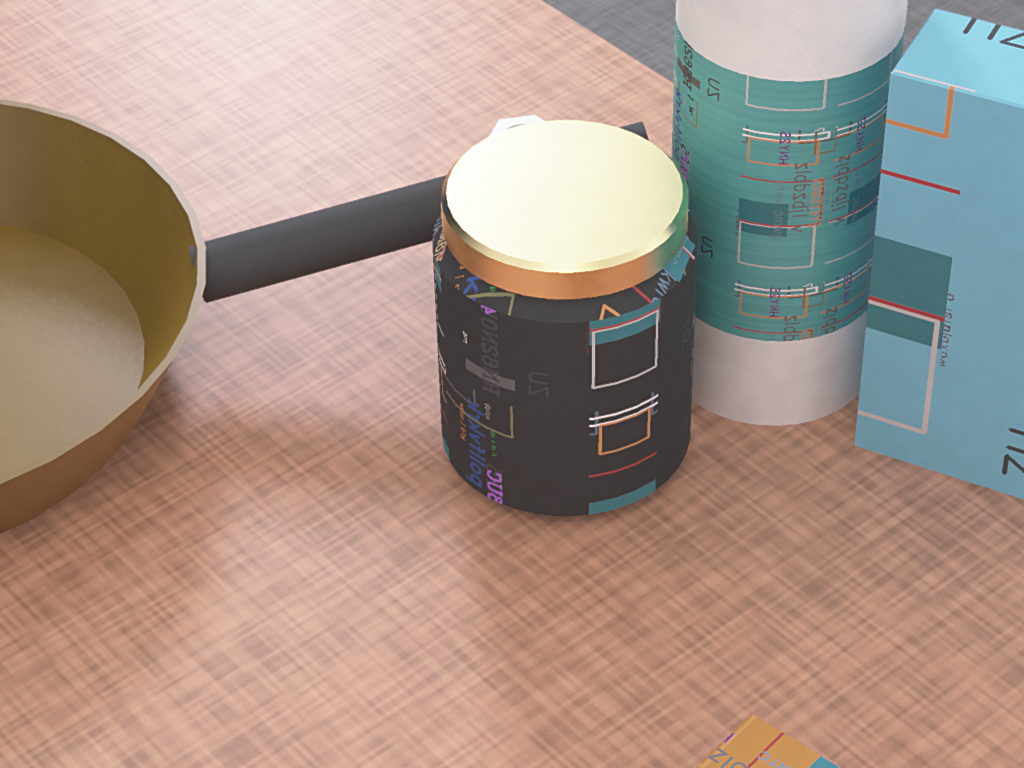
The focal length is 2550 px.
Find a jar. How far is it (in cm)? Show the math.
Position in the image: (565, 317)
Edge pixels: (565, 120), (565, 515)
Size in pixels = 515 − 120 = 395 px
Actual size ≈ 13.5 cm
Depth = focal length × actual size / size in pixels = 2550 × 13.5 / 395 = 87.2 cm
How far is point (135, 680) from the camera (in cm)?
83.4
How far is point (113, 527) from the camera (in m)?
0.89
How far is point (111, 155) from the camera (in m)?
0.98
